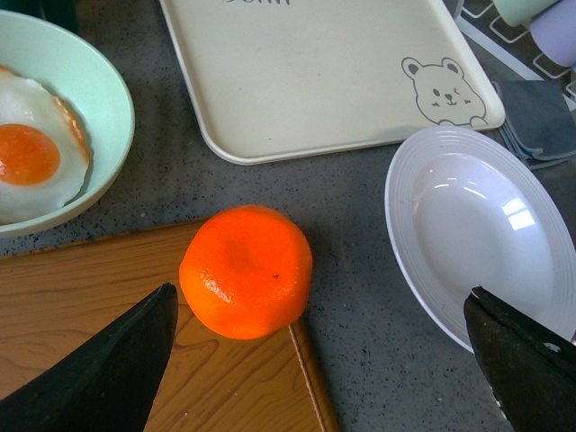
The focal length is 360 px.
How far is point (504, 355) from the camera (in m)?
0.084
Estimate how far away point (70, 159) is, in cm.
22.4
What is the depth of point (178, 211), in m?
0.252
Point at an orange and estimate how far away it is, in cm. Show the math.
Pixel: (247, 263)
Endpoints: (185, 296), (309, 247)
Span in the image = √((309 - 185)² + (296 - 247)²) = 133 px
True span ≈ 7.1 cm
Depth = focal length × true span / span in the image = 360 × 7.1 / 133 = 19.2 cm
